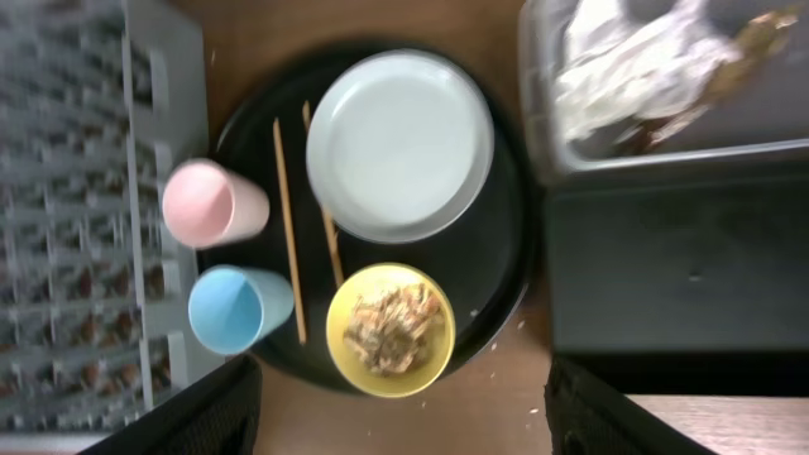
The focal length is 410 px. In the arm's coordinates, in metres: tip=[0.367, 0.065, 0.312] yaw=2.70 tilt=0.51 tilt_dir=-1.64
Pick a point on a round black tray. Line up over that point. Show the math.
Round black tray: pixel (475, 257)
Where the gripper would land: (466, 277)
Offset right in the image ≈ 0.009 m
Offset up in the image ≈ 0.020 m
Image right, in the arm's axes = (cos(yaw), sin(yaw)) = (cos(2.70), sin(2.70)) = (-0.904, 0.427)
Image up, in the arm's axes = (-sin(yaw), cos(yaw)) = (-0.427, -0.904)
Move = offset right · image right + offset up · image up = 0.009 · (-0.904, 0.427) + 0.020 · (-0.427, -0.904) = (-0.017, -0.014) m
Goal = tip + move = (0.367, 0.065) + (-0.017, -0.014) = (0.350, 0.051) m
Length of the move = √((-0.017)² + (-0.014)²) = 0.022 m
Lined up before the move (within 0.02 m)? 0.022 ≥ 0.02, so no
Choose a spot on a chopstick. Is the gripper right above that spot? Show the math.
Chopstick: pixel (276, 127)
Where the gripper would land: (466, 277)
Offset right in the image ≈ -0.208 m
Offset up in the image ≈ 0.162 m
Image right, in the arm's axes = (cos(yaw), sin(yaw)) = (cos(2.70), sin(2.70)) = (-0.904, 0.427)
Image up, in the arm's axes = (-sin(yaw), cos(yaw)) = (-0.427, -0.904)
Move = offset right · image right + offset up · image up = -0.208 · (-0.904, 0.427) + 0.162 · (-0.427, -0.904) = (0.119, -0.235) m
Goal = tip + move = (0.367, 0.065) + (0.119, -0.235) = (0.486, -0.170) m
Length of the move = √(0.119² + (-0.235)²) = 0.263 m
Lined up (within 0.02 m)? 0.263 ≥ 0.02, so no
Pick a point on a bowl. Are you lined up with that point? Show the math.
Bowl: pixel (395, 386)
Where the gripper would land: (466, 277)
Offset right in the image ≈ -0.066 m
Offset up in the image ≈ -0.102 m
Image right, in the arm's axes = (cos(yaw), sin(yaw)) = (cos(2.70), sin(2.70)) = (-0.904, 0.427)
Image up, in the arm's axes = (-sin(yaw), cos(yaw)) = (-0.427, -0.904)
Move = offset right · image right + offset up · image up = -0.066 · (-0.904, 0.427) + (-0.102) · (-0.427, -0.904) = (0.103, 0.064) m
Goal = tip + move = (0.367, 0.065) + (0.103, 0.064) = (0.470, 0.129) m
Length of the move = √(0.103² + 0.064²) = 0.121 m
Lined up (within 0.02 m)? 0.121 ≥ 0.02, so no
